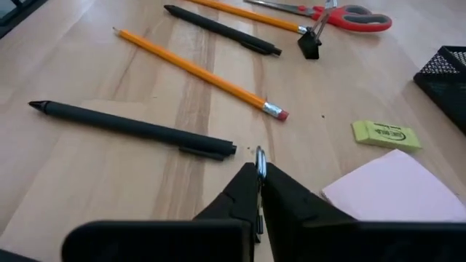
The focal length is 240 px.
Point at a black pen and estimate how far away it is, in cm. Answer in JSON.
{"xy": [211, 148], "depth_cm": 15.2}
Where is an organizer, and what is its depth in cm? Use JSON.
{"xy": [440, 77], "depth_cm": 23.4}
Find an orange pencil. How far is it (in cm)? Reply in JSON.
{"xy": [234, 89], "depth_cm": 19.2}
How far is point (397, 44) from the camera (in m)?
0.297
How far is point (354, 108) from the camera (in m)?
0.207
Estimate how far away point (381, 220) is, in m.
0.139
